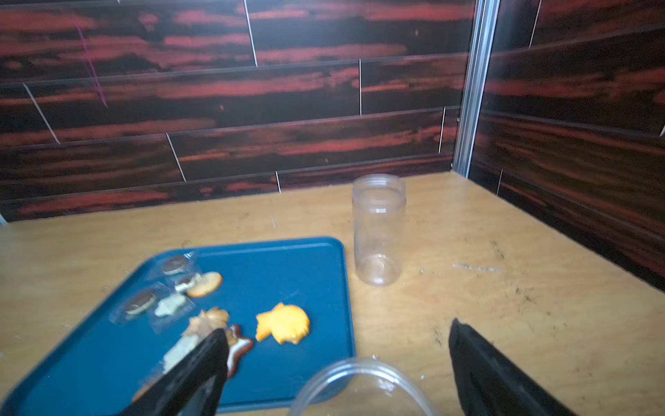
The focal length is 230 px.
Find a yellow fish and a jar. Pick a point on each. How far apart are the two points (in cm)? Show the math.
Yellow fish: pixel (285, 322), depth ~ 24.0 cm
Jar: pixel (379, 191), depth ~ 27.8 cm
Difference in the image plane ~ 16.6 cm
Depth difference = 27.8 - 24.0 = 3.8 cm
Total distance = sqrt(difference in the image plane**2 + depth difference**2) = sqrt(16.6**2 + 3.8**2) = 17.0 cm
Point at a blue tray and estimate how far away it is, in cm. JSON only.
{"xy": [86, 380], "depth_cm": 21.9}
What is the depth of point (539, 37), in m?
0.43
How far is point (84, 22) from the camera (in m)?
0.44
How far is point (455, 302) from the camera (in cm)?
27.2
